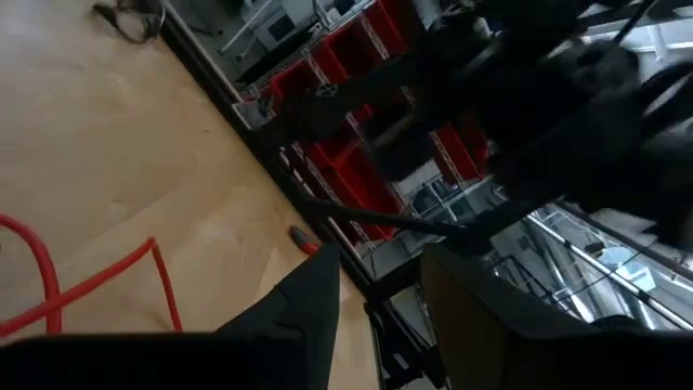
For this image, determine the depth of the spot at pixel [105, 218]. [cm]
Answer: 23.9
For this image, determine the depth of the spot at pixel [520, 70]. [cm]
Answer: 21.3
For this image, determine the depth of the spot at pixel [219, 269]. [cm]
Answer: 32.0
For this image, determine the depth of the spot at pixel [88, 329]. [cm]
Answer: 18.5
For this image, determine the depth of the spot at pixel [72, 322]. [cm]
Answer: 18.0
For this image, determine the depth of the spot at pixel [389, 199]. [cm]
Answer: 220.4
